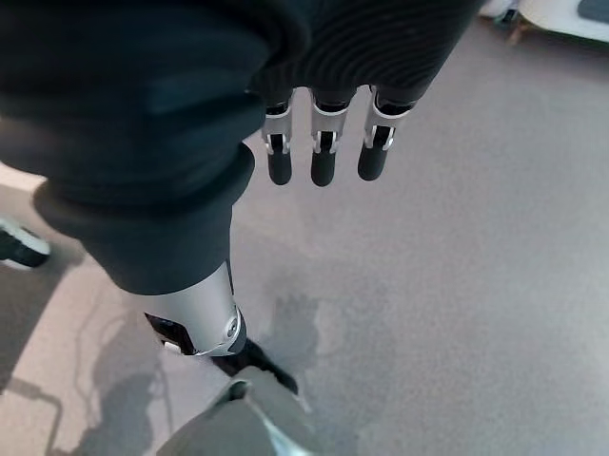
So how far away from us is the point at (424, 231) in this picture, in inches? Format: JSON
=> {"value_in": 26.1}
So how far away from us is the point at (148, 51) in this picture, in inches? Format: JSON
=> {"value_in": 2.1}
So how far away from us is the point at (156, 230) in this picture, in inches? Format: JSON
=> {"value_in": 3.4}
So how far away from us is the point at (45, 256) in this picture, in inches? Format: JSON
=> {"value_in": 24.3}
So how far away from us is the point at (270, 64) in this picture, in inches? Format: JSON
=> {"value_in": 3.0}
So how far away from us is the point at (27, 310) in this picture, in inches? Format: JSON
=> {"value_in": 24.0}
